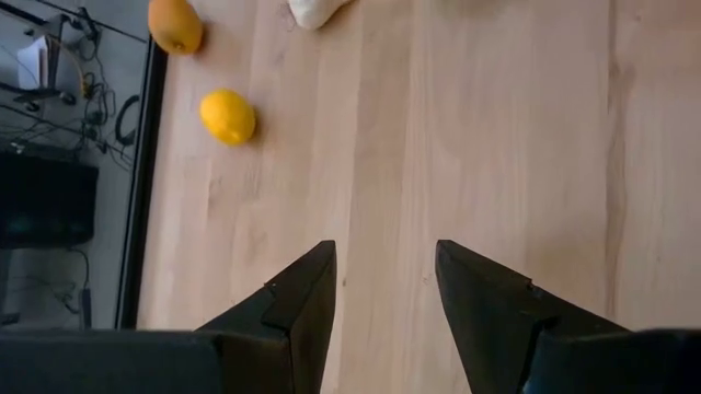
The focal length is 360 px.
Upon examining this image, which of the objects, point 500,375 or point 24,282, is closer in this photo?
point 500,375

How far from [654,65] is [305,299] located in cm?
27.0

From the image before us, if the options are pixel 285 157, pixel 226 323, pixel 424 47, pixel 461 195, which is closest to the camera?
pixel 226 323

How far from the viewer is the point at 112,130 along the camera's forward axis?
2216 mm

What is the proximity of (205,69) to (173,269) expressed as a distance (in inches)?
9.74

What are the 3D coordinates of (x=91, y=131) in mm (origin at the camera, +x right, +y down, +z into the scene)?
(-1742, -459, 2336)

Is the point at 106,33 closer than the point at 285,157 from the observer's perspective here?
No

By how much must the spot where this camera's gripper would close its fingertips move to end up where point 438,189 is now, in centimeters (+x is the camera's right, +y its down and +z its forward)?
(5.7, -2.8, 16.9)

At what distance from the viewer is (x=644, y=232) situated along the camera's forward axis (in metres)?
0.214

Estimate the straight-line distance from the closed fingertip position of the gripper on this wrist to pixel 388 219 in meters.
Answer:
0.188

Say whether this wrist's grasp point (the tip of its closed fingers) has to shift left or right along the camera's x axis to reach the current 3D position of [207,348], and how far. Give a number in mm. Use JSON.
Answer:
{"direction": "left", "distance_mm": 25}

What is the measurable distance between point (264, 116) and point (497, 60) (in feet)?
0.763

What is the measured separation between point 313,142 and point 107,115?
2507 mm

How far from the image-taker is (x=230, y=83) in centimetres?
41.0

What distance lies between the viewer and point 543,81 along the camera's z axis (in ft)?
0.819

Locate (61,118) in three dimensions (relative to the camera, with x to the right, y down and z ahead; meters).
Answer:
(-2.116, -0.596, 2.548)

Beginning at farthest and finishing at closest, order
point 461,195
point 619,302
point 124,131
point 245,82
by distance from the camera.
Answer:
point 124,131, point 245,82, point 461,195, point 619,302

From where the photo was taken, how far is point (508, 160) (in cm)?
25.6

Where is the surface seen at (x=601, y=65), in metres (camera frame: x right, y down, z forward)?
(0.165, -0.090, 0.233)

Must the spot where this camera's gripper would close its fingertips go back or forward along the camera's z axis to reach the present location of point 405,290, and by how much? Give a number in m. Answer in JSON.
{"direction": "forward", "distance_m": 0.173}

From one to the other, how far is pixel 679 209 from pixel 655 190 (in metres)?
0.016

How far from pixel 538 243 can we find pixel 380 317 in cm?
13.3

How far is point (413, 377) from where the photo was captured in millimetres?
273

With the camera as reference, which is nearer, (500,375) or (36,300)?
(500,375)

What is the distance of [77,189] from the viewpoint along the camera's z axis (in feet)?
7.075

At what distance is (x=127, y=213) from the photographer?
1.502 ft

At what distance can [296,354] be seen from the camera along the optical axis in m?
0.063
